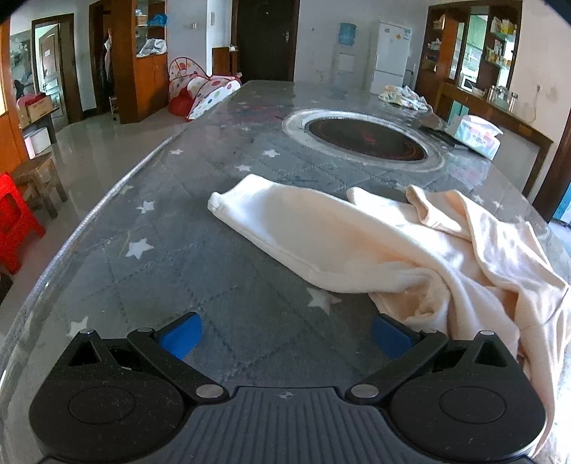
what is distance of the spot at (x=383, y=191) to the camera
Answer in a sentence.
The depth is 11.9 in.
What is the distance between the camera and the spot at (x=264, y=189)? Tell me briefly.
Estimated at 10.1 in.
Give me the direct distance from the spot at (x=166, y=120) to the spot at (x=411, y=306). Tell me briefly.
~128.4 in
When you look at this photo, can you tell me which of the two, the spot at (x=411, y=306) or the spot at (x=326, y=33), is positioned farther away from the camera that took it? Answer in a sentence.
The spot at (x=326, y=33) is further away.
